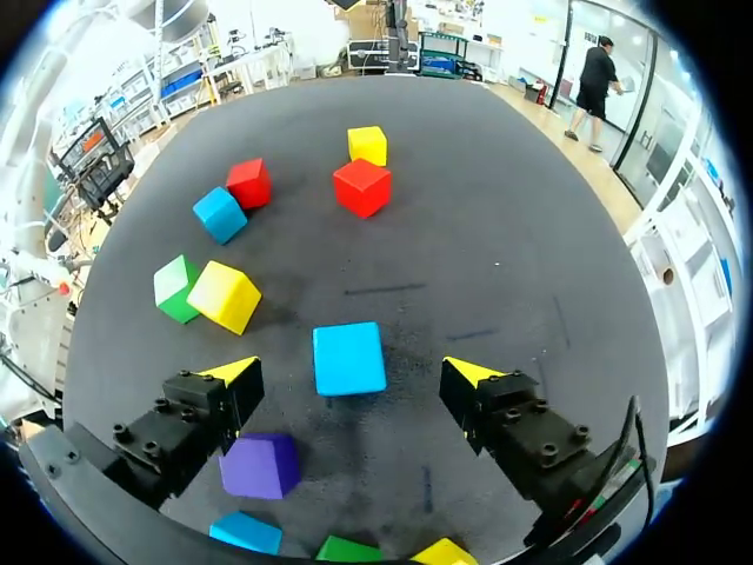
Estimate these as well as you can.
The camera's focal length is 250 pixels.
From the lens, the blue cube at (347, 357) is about 0.104 m away.
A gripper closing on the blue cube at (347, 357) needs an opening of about 0.031 m.
